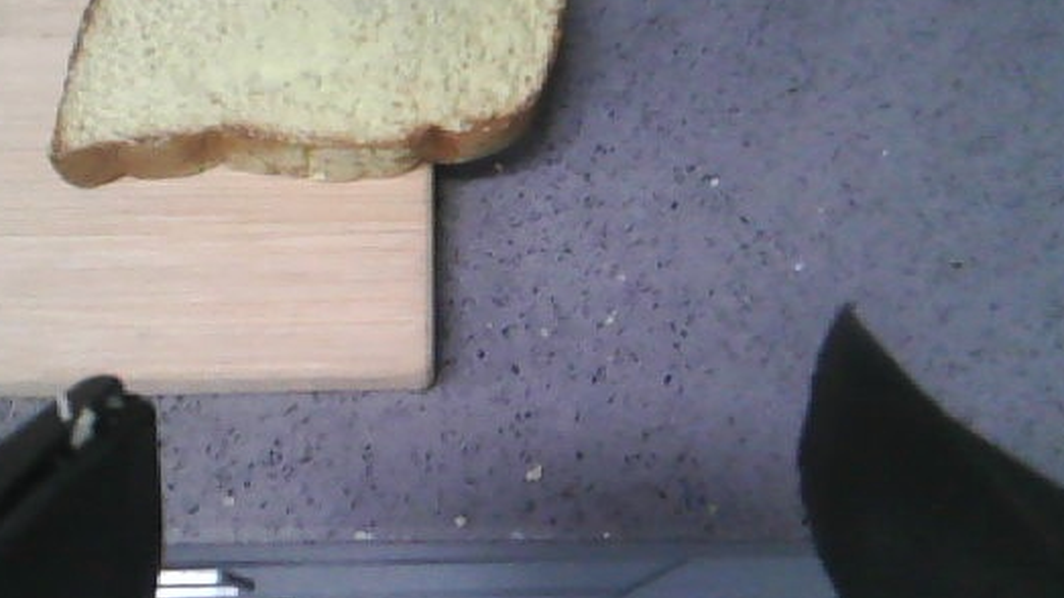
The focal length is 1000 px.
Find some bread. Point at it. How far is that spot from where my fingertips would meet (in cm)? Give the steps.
Where the fingertips would meet: at (479, 440), depth: about 11.7 cm
Bread: at (304, 15), depth: about 29.5 cm
Ahead = object depth - fingertip depth = 29.5 - 11.7 = 17.8 cm
Right of the fingertips: about -4.7 cm
Down from the fingertips: about -7.6 cm
Straight-line distance = sqrt(ahead^2 + right^2 + down^2) = sqrt(17.8^2 + (-4.7)^2 + (-7.6)^2) = 19.9 cm
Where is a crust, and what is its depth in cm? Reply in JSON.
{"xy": [182, 153], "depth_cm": 28.0}
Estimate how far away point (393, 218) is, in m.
0.282
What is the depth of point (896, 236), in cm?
29.6
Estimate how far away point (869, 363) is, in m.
0.111
